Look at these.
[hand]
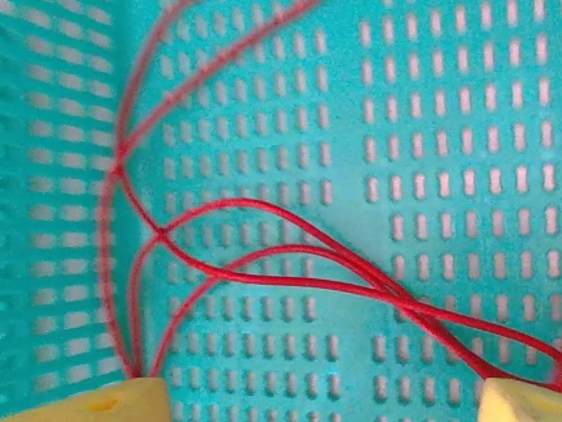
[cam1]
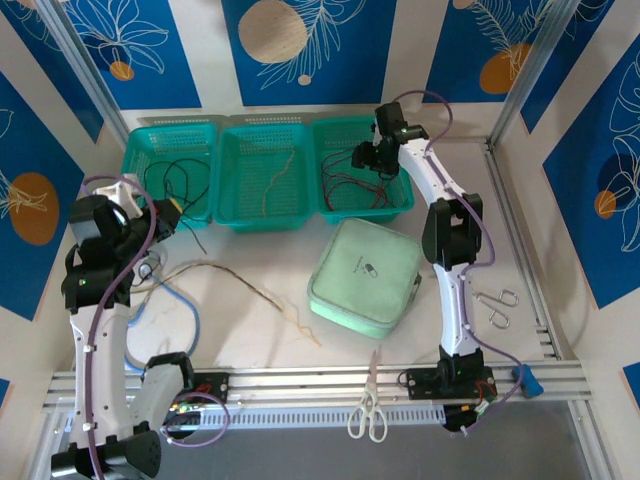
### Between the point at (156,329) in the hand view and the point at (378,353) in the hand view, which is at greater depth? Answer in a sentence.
The farther one is the point at (156,329) in the hand view.

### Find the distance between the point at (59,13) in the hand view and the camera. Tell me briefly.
8.3 inches, roughly.

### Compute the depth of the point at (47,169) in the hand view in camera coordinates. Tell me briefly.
8.0 inches, roughly.

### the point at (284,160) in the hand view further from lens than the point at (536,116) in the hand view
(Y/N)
Y

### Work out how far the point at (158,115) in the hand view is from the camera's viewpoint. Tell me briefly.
Looks like 8.9 inches.

